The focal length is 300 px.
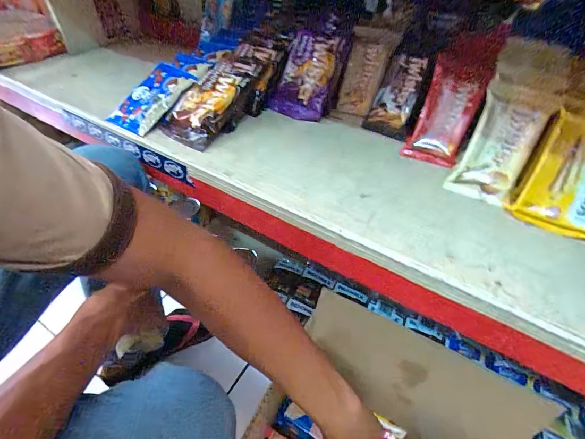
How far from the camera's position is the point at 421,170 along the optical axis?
0.440m

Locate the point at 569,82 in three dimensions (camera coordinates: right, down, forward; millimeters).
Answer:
(324, -160, 355)

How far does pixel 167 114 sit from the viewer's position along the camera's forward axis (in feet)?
1.641

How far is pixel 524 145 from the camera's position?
1.184ft

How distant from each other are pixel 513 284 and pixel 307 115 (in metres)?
0.406

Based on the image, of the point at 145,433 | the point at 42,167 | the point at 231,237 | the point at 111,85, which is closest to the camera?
the point at 42,167

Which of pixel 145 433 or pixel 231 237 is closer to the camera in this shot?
pixel 145 433

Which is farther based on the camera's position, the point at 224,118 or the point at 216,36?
the point at 216,36

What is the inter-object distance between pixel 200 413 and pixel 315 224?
231mm

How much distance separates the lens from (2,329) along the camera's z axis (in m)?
0.369

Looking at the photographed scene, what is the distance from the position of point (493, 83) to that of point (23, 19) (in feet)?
3.541

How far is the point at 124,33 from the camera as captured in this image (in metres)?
0.910

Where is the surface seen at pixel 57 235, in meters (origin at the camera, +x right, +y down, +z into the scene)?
(-0.149, 0.010, 0.193)

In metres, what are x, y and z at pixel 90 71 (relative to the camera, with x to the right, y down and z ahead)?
(-0.509, -0.372, 0.765)

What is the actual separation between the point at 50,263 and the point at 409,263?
0.978ft

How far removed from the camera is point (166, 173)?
0.468 meters

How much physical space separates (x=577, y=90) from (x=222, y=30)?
1.997 ft

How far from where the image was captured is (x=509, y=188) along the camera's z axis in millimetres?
376

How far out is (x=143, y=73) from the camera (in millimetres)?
714

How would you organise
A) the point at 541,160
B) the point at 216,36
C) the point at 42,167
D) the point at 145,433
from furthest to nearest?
the point at 216,36 > the point at 541,160 > the point at 145,433 > the point at 42,167

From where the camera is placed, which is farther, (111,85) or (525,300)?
(111,85)

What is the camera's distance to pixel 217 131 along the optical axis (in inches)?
18.90

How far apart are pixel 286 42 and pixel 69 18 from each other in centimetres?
60.9
